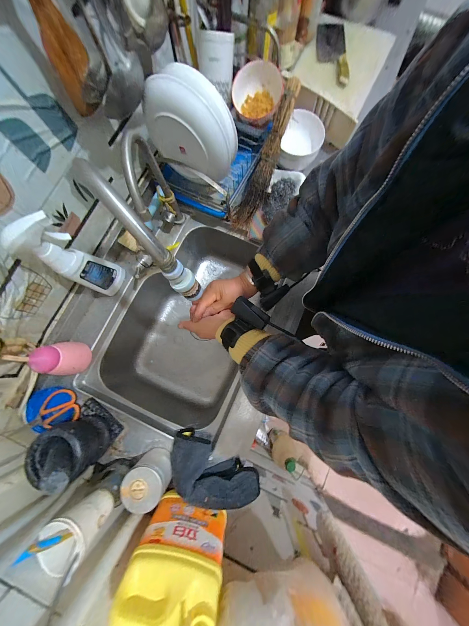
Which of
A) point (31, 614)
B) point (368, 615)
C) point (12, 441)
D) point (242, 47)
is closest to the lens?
point (31, 614)

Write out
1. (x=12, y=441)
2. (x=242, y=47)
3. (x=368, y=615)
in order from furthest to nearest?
(x=242, y=47)
(x=12, y=441)
(x=368, y=615)

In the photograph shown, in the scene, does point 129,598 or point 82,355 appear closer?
point 129,598

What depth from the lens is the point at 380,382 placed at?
0.187m

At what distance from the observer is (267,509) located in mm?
666

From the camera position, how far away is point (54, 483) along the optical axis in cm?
33.5

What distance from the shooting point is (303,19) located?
0.662 m

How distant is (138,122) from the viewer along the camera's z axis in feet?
1.598

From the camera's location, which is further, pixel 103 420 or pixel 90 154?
pixel 103 420

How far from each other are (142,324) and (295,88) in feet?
2.607

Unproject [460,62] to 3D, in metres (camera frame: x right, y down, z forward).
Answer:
(0.149, -0.165, 0.134)

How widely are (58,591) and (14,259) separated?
1.756ft

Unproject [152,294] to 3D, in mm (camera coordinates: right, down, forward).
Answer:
(-297, -66, 741)

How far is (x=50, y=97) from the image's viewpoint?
340 millimetres

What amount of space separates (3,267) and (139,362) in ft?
1.462

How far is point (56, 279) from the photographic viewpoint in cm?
47.9

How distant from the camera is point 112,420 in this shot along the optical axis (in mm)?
510

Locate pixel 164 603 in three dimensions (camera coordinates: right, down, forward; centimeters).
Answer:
(-9.8, 40.5, 28.4)

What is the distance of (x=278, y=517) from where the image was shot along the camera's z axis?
0.646m

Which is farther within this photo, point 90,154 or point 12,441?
point 12,441

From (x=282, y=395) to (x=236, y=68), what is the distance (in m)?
0.883

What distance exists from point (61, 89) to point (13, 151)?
130 mm

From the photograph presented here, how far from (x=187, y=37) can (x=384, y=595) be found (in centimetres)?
237.9
